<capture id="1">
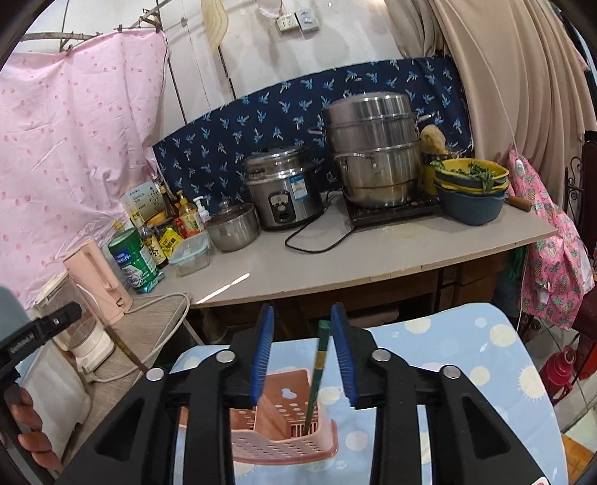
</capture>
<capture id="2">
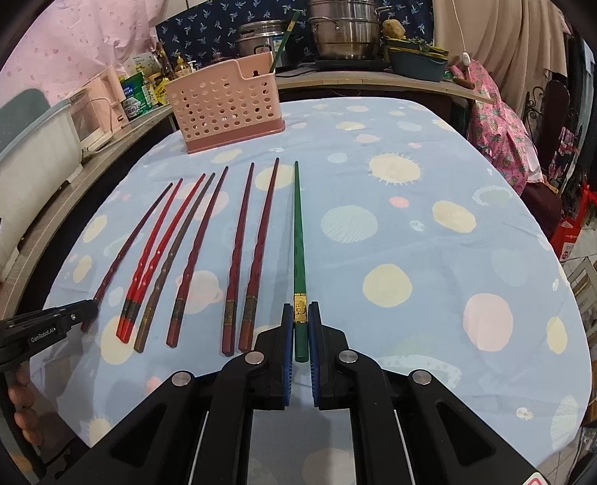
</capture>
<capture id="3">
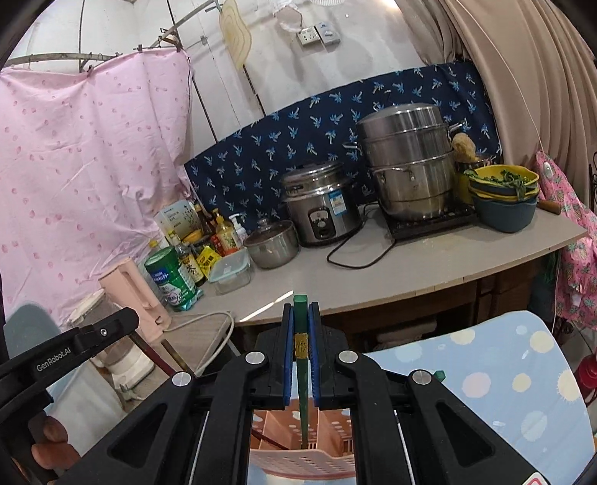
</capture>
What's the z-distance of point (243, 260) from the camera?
~77.4 centimetres
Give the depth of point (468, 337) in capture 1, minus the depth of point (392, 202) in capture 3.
-35.6 centimetres
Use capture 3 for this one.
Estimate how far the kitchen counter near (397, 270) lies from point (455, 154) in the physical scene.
~46.6 centimetres
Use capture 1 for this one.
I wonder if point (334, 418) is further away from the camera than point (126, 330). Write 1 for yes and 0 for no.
0
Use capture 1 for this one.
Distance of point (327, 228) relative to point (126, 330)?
~66.0 centimetres
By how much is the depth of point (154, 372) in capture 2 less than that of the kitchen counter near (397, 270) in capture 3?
40.1 centimetres
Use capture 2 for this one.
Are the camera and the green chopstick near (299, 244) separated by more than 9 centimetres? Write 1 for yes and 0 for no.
1
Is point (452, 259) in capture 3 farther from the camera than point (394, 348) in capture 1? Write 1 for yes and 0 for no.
1
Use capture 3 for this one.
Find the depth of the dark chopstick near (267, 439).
~18.9 centimetres
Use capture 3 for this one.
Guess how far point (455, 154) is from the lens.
~61.8 centimetres
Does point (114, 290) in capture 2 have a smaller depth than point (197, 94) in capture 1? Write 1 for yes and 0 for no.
1
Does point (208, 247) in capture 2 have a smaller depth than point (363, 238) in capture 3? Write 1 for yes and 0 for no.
1
